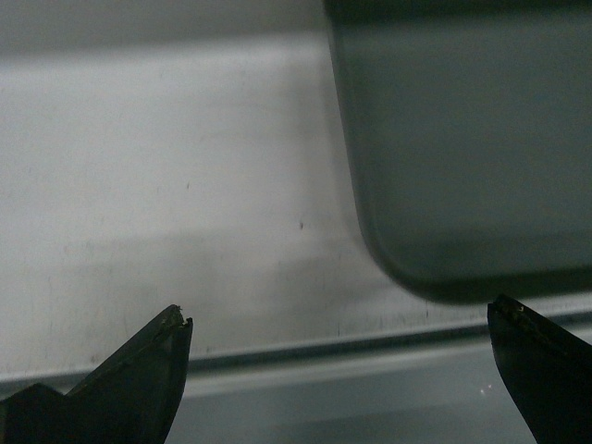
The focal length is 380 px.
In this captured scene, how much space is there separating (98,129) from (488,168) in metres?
0.169

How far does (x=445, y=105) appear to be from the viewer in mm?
167

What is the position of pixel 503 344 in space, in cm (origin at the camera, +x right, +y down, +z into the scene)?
(5.1, 3.1, 9.7)

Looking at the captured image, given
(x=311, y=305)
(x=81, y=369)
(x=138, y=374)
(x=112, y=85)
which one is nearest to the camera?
(x=138, y=374)

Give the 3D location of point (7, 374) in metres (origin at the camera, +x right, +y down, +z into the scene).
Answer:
(-0.099, 0.049, 0.123)

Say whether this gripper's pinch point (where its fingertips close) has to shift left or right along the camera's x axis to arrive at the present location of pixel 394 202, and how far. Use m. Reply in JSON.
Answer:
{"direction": "right", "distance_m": 0.026}

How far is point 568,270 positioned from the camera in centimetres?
13.2

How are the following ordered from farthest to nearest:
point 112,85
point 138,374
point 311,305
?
point 112,85, point 311,305, point 138,374

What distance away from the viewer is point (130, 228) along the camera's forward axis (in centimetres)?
14.7

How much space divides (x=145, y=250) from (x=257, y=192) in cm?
4.9

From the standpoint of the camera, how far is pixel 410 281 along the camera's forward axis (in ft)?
0.461

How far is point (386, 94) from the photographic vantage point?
0.545 feet

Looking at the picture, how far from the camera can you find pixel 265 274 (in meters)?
0.142

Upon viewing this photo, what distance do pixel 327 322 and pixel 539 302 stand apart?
0.240ft

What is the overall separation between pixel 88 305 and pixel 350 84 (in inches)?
5.48

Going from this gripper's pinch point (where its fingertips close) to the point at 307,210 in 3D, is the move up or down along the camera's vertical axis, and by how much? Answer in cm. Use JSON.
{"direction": "up", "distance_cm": 2.9}

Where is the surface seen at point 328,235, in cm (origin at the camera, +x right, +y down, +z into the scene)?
(0.9, 0.3, 14.9)

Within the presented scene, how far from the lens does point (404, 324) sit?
0.139 m

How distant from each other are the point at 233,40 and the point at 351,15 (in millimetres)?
56

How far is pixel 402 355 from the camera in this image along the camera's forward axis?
14.0 centimetres

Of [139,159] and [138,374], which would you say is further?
[139,159]

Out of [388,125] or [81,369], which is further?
[388,125]

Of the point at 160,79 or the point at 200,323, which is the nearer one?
the point at 200,323

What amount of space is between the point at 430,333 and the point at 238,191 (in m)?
0.093

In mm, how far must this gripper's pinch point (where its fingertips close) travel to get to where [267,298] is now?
45

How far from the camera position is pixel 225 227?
0.484 feet

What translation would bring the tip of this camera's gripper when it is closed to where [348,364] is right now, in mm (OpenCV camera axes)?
(7, 29, 39)
